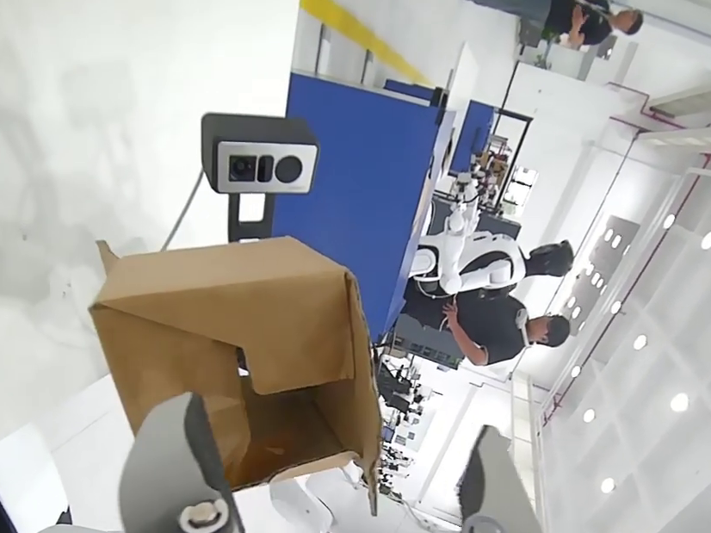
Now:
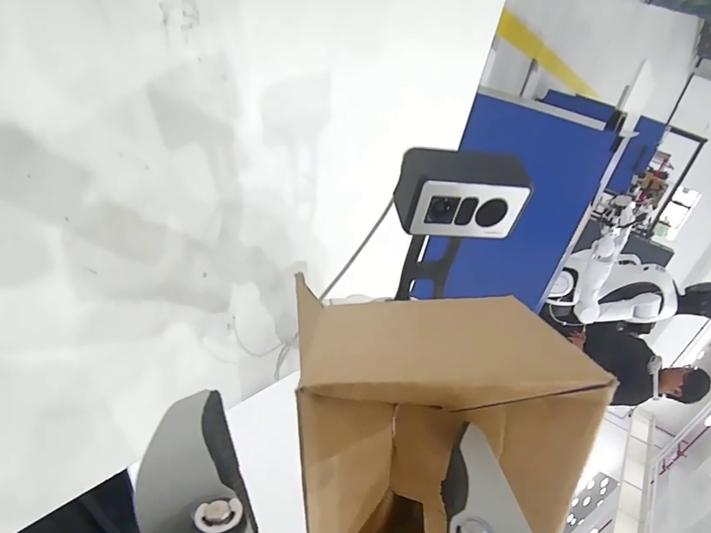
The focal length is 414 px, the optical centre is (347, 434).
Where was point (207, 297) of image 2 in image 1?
[32, 282]
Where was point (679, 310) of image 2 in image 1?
[527, 272]
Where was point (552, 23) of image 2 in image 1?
[382, 18]
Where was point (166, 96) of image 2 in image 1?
out of view
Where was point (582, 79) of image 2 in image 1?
[416, 69]
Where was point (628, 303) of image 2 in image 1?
[484, 271]
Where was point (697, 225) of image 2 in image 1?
[539, 200]
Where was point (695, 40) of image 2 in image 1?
[516, 28]
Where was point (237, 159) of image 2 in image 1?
[40, 140]
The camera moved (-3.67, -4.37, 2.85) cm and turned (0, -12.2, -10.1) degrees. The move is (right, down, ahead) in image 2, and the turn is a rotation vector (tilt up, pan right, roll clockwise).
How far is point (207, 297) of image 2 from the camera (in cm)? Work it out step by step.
Match in image 1: (32, 282)
Lens distortion: too large to triangulate
Depth ≈ 30.5 cm
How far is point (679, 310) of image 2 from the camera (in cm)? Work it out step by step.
Match in image 1: (527, 272)
Lens distortion: too large to triangulate
Depth ≈ 194.7 cm
